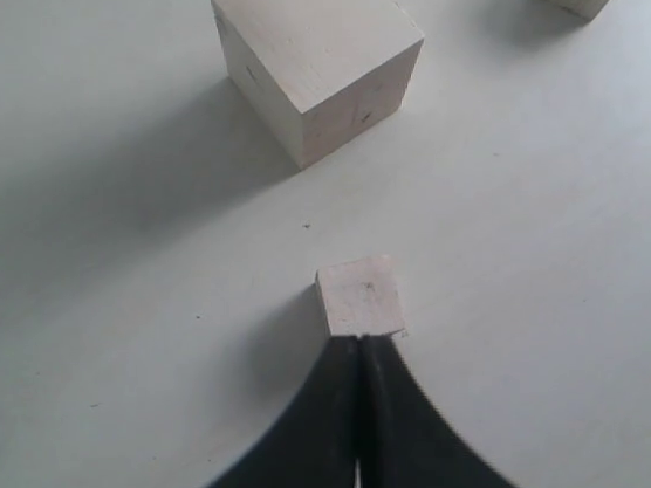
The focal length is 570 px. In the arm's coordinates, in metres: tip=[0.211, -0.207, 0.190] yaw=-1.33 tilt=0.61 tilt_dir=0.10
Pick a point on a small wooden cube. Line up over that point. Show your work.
Small wooden cube: at (358, 297)
Going straight down, the gripper lands at: (321, 371)
Error right in the picture ≈ 0.016 m
Error up in the picture ≈ 0.037 m
Picture right, in the arm's axes = (cos(yaw), sin(yaw)) = (cos(-1.33), sin(-1.33)) = (0.238, -0.971)
Picture up, in the arm's axes = (-sin(yaw), cos(yaw)) = (0.971, 0.238)
Move = error right × picture right + error up × picture up = 0.016 × (0.238, -0.971) + 0.037 × (0.971, 0.238) = (0.040, -0.007) m
New position = tip + move = (0.211, -0.207) + (0.040, -0.007) = (0.251, -0.214) m
Length of the move = √(0.040² + (-0.007)²) = 0.041 m
Already lined up (within 0.02 m)? 0.041 ≥ 0.02, so no
